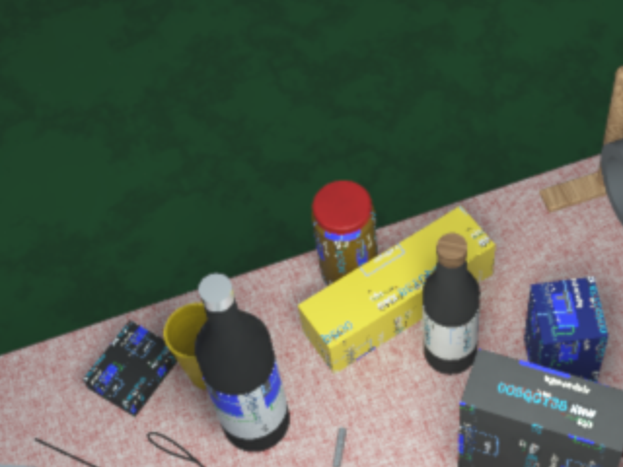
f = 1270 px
### Now find how far the spot at pixel (433, 370) is from the box at (131, 368). Measure in feet. Reply in plain English.
Straight line: 1.1 ft.

### Let me know the depth of the spot at pixel (143, 144). Measure in feet. Reply in plain English.
Approximately 8.4 ft.

### depth from camera for the box at (131, 368)
Measure in feet. Reply in plain English.
Roughly 4.7 ft from the viewpoint.

### Which is closer to where the photo was taken from, the spot at pixel (26, 119) or the spot at pixel (269, 380)? Reply in plain English.
The spot at pixel (269, 380) sits closer.

### How far from the camera would you say the spot at pixel (285, 234) is (feet)? Reply in plain English.
I'd say 8.0 ft.

